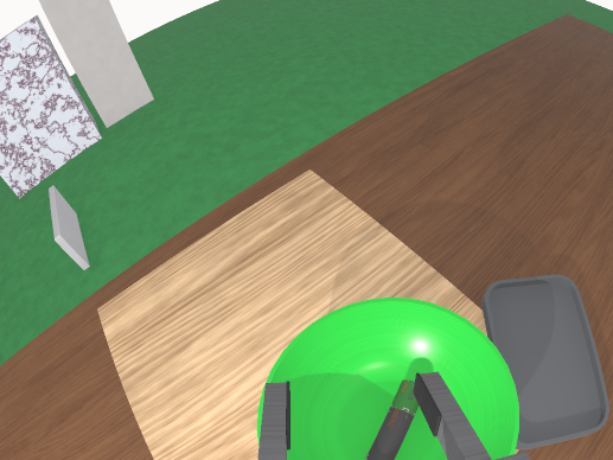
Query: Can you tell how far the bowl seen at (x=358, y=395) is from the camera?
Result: Maybe 245 millimetres.
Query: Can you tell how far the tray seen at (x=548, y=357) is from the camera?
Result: Maybe 230 millimetres.
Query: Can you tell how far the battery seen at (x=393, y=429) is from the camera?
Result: Maybe 209 millimetres.
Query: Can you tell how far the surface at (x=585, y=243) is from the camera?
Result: Maybe 288 millimetres.
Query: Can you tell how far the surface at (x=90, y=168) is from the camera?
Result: Maybe 1759 millimetres.
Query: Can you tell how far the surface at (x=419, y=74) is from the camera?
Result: Maybe 1746 millimetres.
